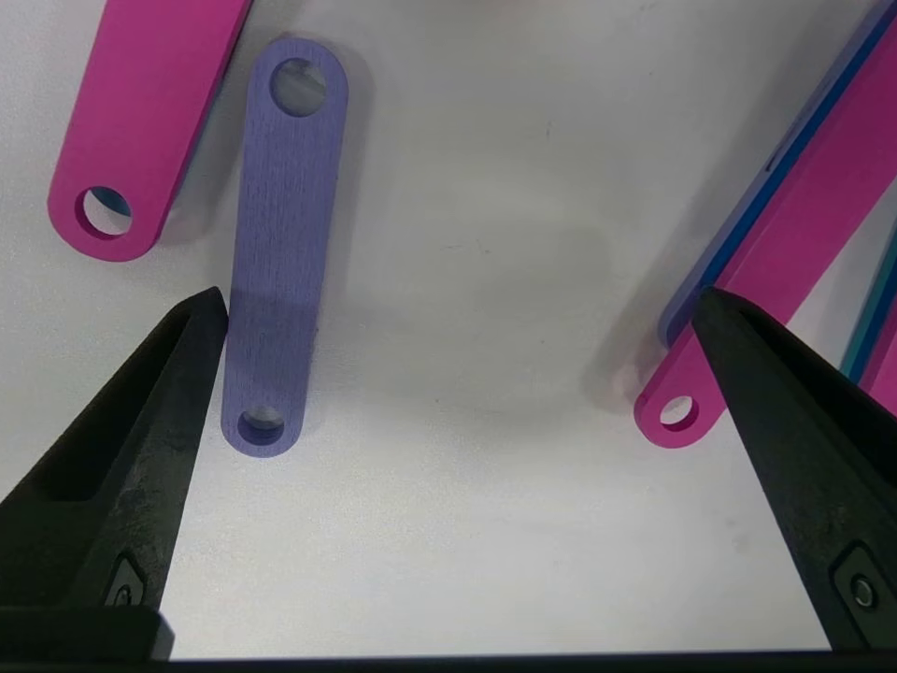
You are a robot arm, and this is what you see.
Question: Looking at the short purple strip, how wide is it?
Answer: 18 millimetres

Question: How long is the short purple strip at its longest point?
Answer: 87 millimetres

